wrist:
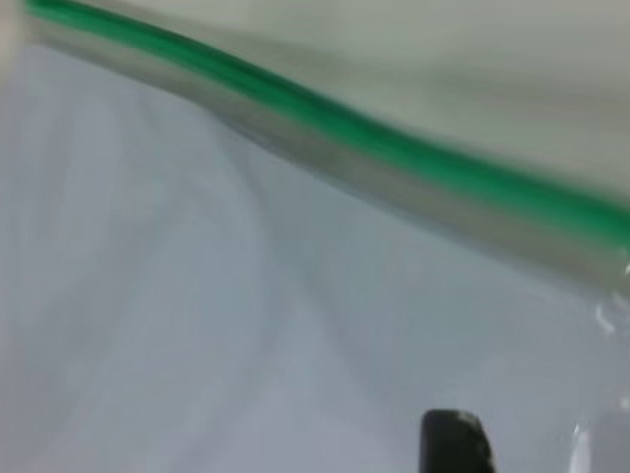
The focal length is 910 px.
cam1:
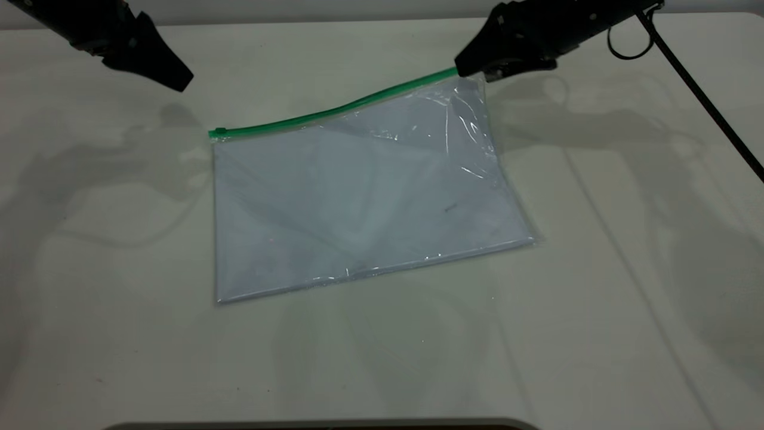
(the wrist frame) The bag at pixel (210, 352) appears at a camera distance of 26 cm.
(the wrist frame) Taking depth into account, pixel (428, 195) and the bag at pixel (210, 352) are 8 cm apart.
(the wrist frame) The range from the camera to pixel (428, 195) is 23 cm.
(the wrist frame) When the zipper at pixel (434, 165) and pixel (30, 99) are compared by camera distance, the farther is pixel (30, 99).
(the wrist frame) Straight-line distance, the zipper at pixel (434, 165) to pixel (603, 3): 6 cm.
